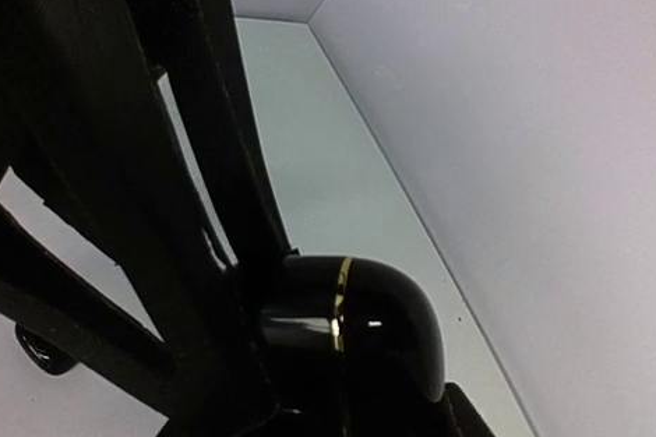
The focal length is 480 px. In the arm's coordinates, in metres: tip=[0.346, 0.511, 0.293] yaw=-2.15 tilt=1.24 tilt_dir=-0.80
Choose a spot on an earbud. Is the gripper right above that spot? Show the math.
Earbud: at (352, 332)
Where the gripper would land: (324, 414)
Gap right in the picture ≈ -0.011 m (as if seen from straight overhead; perspective puts the point's pixel right of the landing spot)
Gap up in the picture ≈ 0.008 m
Picture right, in the arm's axes = (cos(yaw), sin(yaw)) = (cos(-2.15), sin(-2.15)) = (-0.547, -0.837)
Picture up, in the arm's axes = (-sin(yaw), cos(yaw)) = (0.837, -0.547)
Move = gap right × picture right + gap up × picture up = -0.011 × (-0.547, -0.837) + 0.008 × (0.837, -0.547) = (0.013, 0.005) m
Target = tip + move = (0.346, 0.511) + (0.013, 0.005) = (0.359, 0.516) m
Length of the move = √(0.013² + 0.005²) = 0.014 m
Lined up (within 0.02 m)? 0.014 < 0.02, so yes
